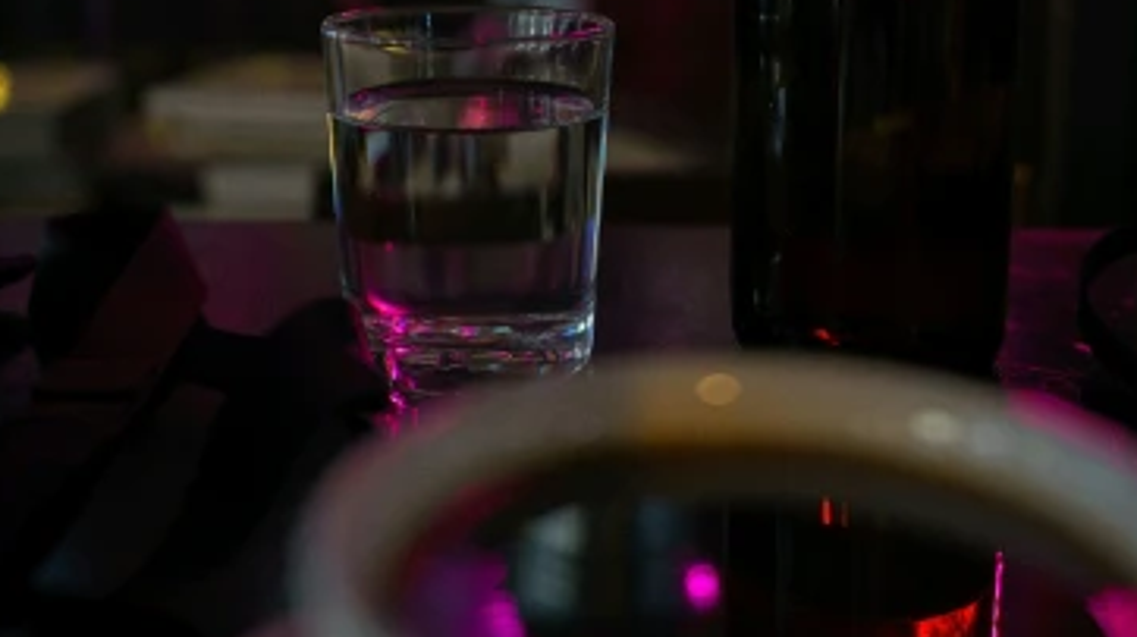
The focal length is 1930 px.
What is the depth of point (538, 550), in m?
0.295
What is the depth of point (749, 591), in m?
0.303
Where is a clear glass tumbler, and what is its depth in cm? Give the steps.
Location: (469, 186)
Edge pixels: (466, 7), (472, 381)
Apparent span = sqrt((472 - 466)**2 + (381 - 7)**2) = 374 px
Physical span ~ 9.3 cm
Distance = focal length * physical span / apparent span = 1930 * 9.3 / 374 = 48.0 cm
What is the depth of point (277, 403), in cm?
42.6
